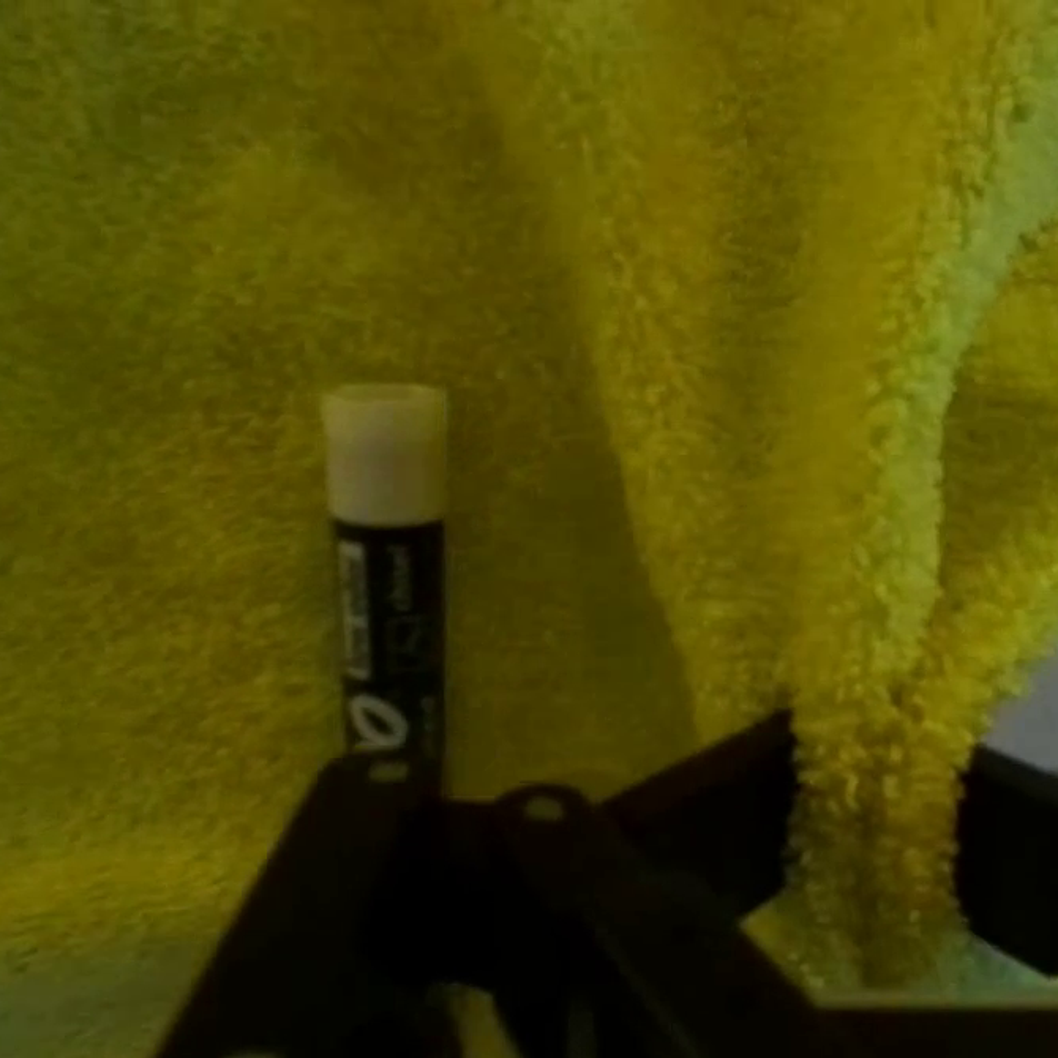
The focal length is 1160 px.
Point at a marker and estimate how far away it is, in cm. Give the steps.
Location: (381, 416)
Edge pixels: (340, 581), (442, 581)
Apparent size = 442 - 340 = 102 px
Physical size ≈ 1.5 cm
Distance from the camera = focal length × physical size / apparent size = 1160 × 1.5 / 102 = 17.1 cm
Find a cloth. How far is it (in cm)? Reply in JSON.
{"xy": [795, 258], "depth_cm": 15.4}
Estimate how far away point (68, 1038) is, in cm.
21.4
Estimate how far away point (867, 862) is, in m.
0.141
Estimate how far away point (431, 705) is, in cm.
18.3
